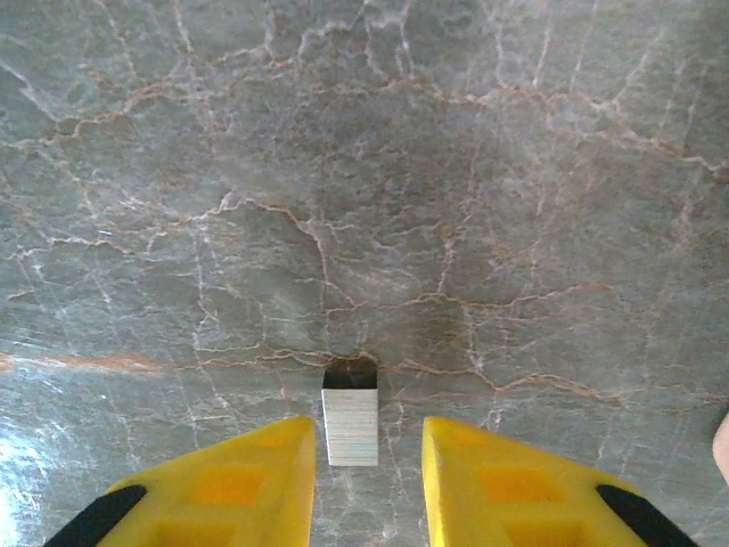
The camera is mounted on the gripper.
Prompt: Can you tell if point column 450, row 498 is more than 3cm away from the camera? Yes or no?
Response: yes

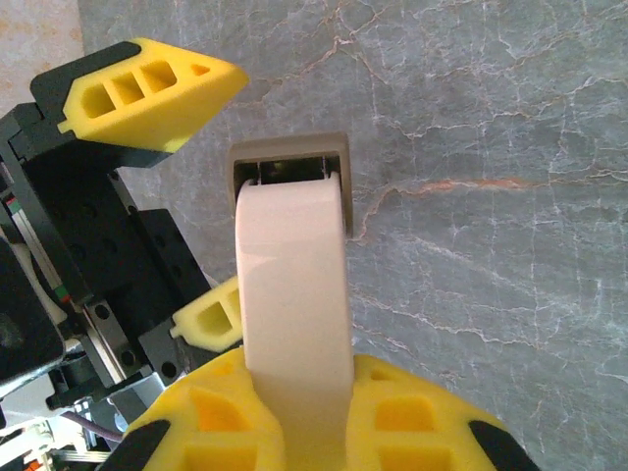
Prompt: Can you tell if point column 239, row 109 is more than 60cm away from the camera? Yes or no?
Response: no

